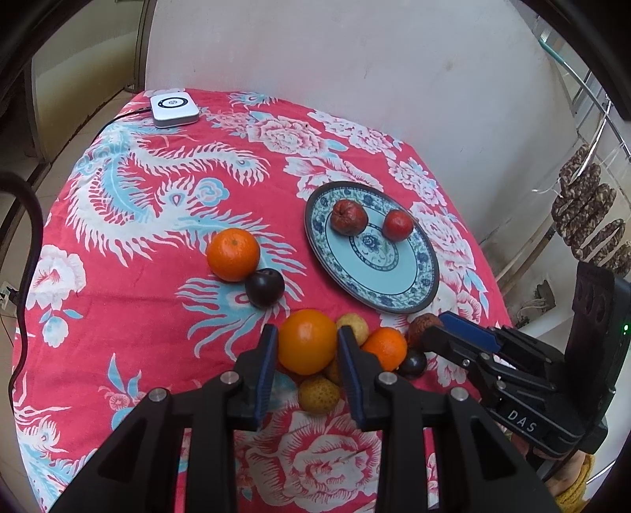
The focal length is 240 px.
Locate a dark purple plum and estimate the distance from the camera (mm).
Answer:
[265, 287], 143 mm

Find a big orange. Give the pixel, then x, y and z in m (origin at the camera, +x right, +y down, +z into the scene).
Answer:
(307, 340), at (0.001, 0.035, 0.118)

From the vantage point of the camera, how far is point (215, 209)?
0.606 ft

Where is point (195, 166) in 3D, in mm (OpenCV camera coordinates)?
(-105, -100, 201)

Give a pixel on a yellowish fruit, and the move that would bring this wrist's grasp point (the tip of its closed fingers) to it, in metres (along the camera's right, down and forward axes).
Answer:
(318, 395), offset (0.008, 0.034, -0.010)

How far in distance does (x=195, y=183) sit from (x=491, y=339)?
0.28 meters

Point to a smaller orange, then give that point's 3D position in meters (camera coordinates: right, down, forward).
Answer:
[385, 347], at (0.050, 0.048, 0.139)

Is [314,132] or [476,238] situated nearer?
[314,132]

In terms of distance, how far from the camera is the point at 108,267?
128 millimetres

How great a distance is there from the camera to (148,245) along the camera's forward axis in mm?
148

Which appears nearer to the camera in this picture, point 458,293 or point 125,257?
point 125,257

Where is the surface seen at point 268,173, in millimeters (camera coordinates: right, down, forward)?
(-37, -99, 232)

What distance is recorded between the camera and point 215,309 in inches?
5.69

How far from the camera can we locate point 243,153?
0.772ft

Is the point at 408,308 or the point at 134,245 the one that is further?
the point at 408,308

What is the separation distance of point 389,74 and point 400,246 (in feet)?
1.14

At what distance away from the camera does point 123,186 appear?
162 millimetres

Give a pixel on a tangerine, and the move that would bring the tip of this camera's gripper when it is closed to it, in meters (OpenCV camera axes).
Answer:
(234, 255), offset (-0.042, -0.044, 0.010)

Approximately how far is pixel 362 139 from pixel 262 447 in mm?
439

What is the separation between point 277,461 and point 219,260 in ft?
0.41

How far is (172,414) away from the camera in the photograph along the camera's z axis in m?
0.06

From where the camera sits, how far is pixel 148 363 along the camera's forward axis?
4.40 inches
